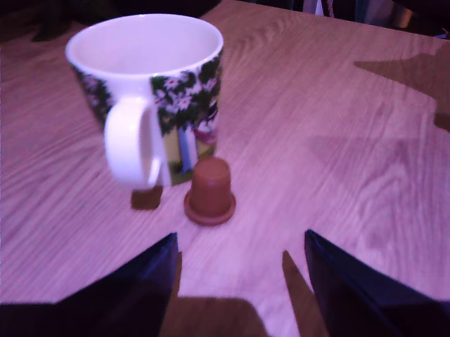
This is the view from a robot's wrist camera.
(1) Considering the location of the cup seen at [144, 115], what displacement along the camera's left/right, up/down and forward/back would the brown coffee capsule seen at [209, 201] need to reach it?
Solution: left 29 mm, up 42 mm, back 19 mm
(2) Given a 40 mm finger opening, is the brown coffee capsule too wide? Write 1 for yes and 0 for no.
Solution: 0
